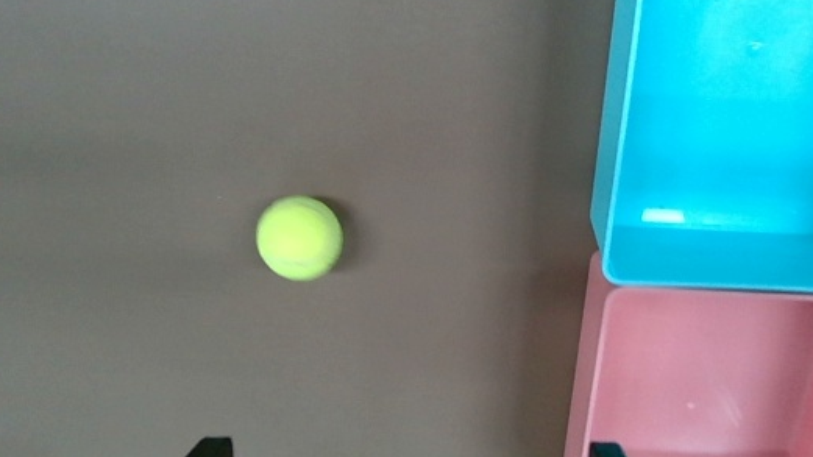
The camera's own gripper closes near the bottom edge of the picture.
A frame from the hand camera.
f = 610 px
[request] How far does the arm still need to advance before the fingertips are even with the yellow-green tennis ball located at [298, 236] in centimeters? A rough figure will do.
[reply] 31
[request] How far does the arm still need to advance before the fingertips are even with the blue bin located at [776, 147] in centimeters? A rough figure will do.
[reply] 34
[request] Sideways move to line up with the yellow-green tennis ball located at [298, 236], please. Measure in centimeters. A rough figure will do. Positive means left.
[reply] 11
[request] how far left or right do the fingers have to go to be in line with the blue bin located at [776, 147]
Measure in centimeters. A rough figure will do. Use signs: + is left.
[reply] -28
